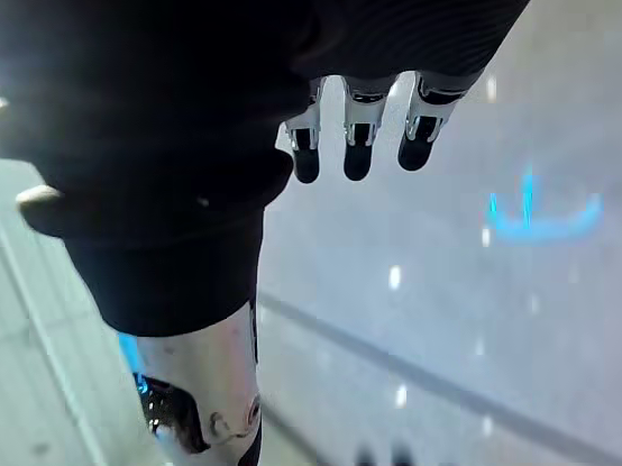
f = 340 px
[INFO] the point at (222,259) distance to camera: 6 cm.
[INFO] the point at (222,259)–the point at (19,6) distance: 4 cm.
[INFO] the point at (545,392) range from camera: 18 cm.
[INFO] 3D dist the point at (212,255) to the point at (0,63): 4 cm.
[INFO] line length the point at (596,49) to the point at (229,394): 18 cm.
[INFO] the point at (596,49) camera depth: 14 cm.
[INFO] the point at (19,6) observed depth: 3 cm.
